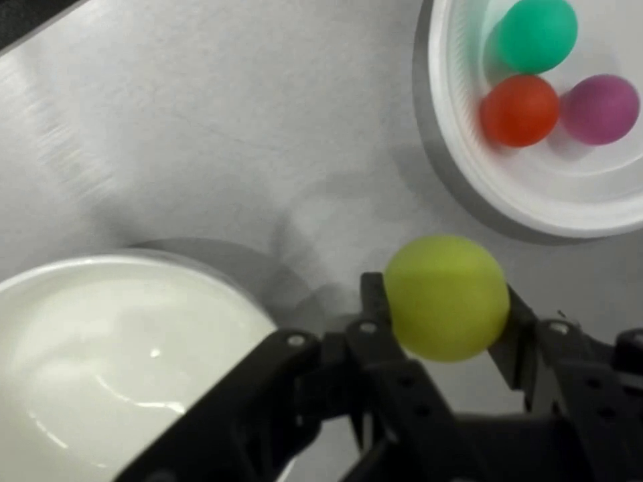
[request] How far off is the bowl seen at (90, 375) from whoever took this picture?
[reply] 11.6 inches.
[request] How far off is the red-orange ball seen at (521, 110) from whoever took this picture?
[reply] 9.9 inches.
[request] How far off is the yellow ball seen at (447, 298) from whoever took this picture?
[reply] 5.7 inches.
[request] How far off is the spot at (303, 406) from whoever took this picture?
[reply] 4.6 inches.
